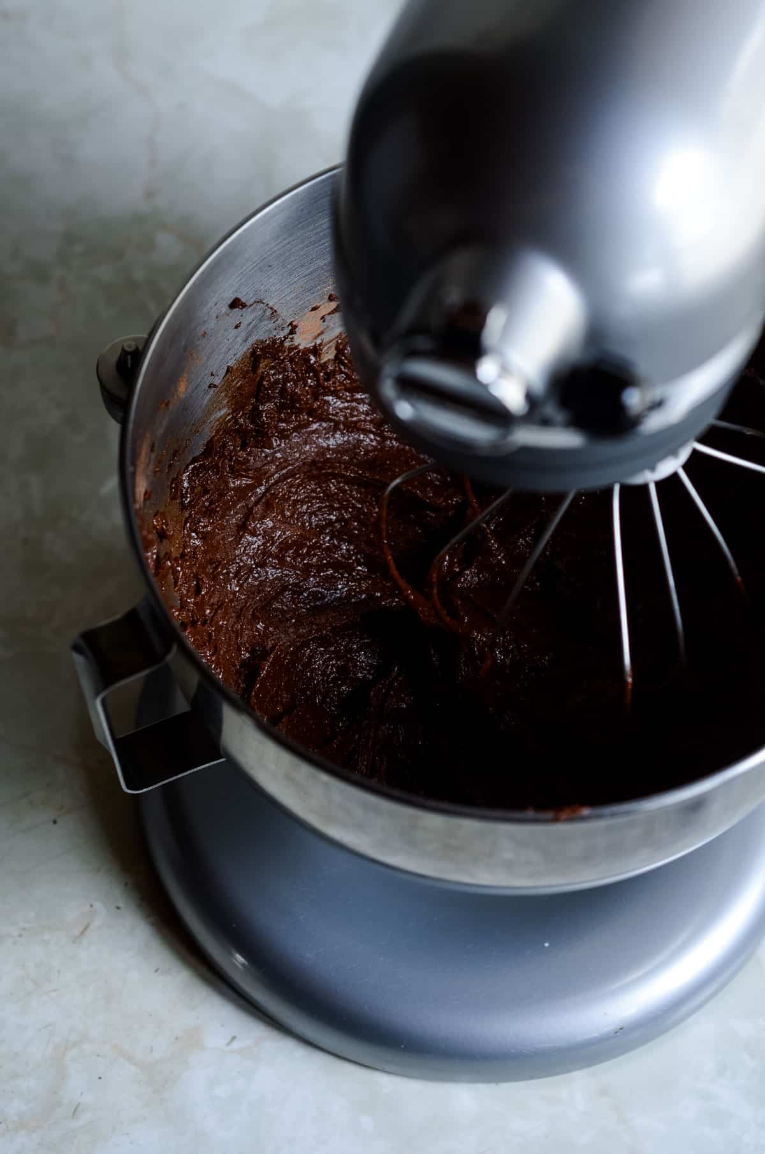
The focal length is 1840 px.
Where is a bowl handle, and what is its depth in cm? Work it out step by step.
Position in the image: (125, 667)
Edges: (104, 623), (171, 780)
Size in the image = sqrt((171 - 104)^2 + (780 - 623)^2) = 171 px
Actual size ≈ 6.0 cm
Depth = focal length * actual size / size in the image = 1840 * 6.0 / 171 = 64.6 cm
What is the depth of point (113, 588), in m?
0.86
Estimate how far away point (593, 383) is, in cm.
48.4
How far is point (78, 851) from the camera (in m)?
0.80
